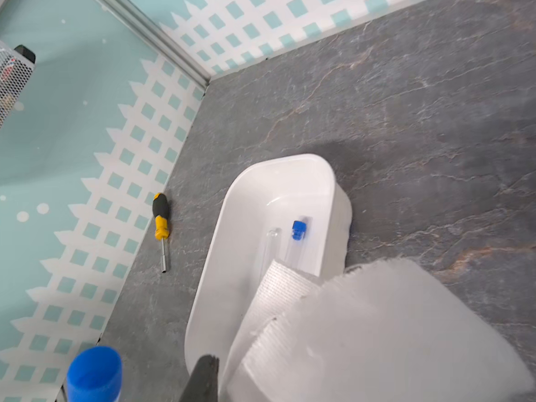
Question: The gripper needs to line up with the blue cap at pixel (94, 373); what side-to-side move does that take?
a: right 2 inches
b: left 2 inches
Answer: b

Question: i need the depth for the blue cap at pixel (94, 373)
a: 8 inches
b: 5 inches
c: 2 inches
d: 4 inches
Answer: d

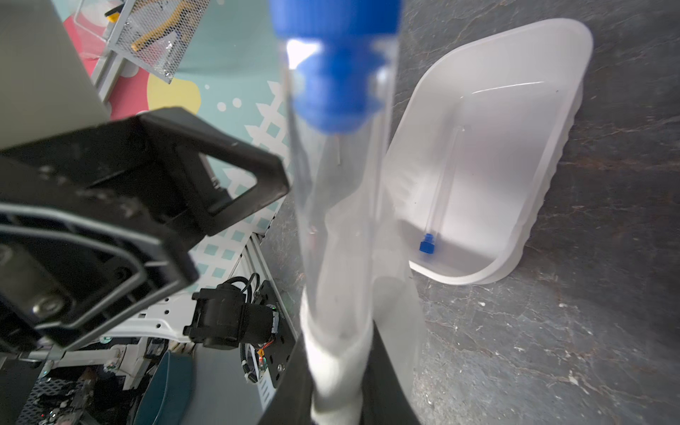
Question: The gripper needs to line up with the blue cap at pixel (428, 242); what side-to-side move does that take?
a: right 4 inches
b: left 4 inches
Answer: a

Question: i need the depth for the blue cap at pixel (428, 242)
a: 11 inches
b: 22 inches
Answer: a

